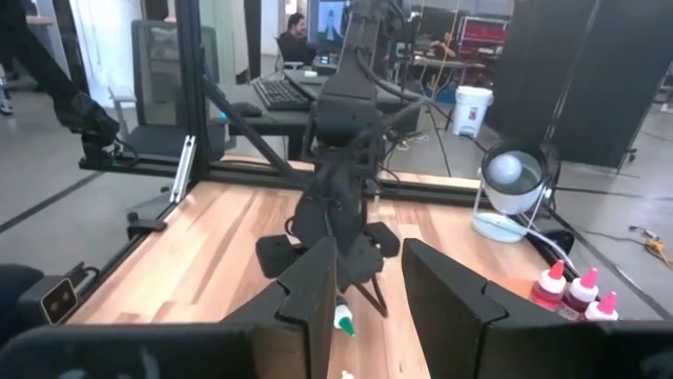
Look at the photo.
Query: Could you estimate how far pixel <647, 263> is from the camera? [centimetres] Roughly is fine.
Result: Looks like 220 centimetres.
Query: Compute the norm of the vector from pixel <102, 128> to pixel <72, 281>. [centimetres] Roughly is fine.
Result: Somewhere around 45 centimetres.
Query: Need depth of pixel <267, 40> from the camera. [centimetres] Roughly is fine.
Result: About 476 centimetres.
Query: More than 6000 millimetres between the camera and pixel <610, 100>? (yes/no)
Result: No.
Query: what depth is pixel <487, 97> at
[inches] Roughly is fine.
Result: 170 inches, roughly.
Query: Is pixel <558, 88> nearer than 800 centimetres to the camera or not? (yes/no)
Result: Yes.
